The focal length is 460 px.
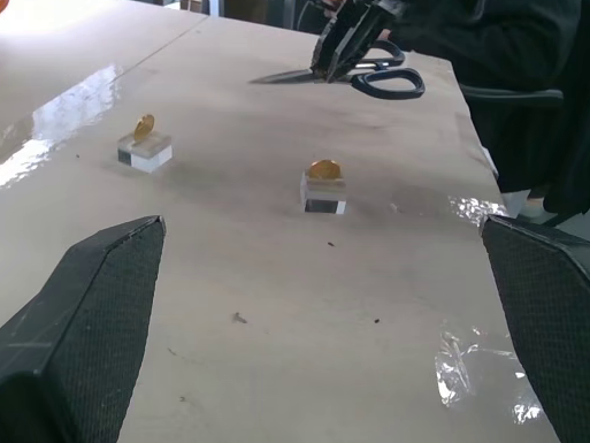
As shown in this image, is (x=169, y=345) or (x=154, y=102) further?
(x=154, y=102)

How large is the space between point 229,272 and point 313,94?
28.8 cm

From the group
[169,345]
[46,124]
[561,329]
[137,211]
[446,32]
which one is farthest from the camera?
[446,32]

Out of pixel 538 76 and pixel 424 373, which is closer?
pixel 424 373

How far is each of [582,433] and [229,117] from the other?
384 millimetres

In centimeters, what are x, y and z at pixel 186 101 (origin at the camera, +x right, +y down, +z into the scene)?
(-10.5, -11.6, 43.4)

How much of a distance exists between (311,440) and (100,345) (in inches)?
5.60

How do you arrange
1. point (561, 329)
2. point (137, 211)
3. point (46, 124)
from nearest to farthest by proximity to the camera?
point (561, 329)
point (137, 211)
point (46, 124)

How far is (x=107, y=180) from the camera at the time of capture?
0.31 metres

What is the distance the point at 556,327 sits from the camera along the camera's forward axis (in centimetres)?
7.7

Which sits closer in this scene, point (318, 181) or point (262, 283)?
point (262, 283)

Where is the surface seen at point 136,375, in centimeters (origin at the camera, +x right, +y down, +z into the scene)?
(-2.9, 2.8, 8.3)

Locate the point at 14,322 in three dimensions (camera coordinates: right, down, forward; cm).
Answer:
(-3.9, 1.4, 6.2)

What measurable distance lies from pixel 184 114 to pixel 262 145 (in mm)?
86

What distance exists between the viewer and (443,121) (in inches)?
18.80

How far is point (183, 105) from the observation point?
1.395 ft

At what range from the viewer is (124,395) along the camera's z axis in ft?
0.25

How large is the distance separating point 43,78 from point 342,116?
11.81 inches

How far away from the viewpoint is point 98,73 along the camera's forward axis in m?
0.46

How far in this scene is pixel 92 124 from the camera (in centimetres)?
37.4

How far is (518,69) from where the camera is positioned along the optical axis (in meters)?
0.82

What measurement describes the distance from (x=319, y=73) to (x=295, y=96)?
110 mm

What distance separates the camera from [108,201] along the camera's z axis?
29.4cm
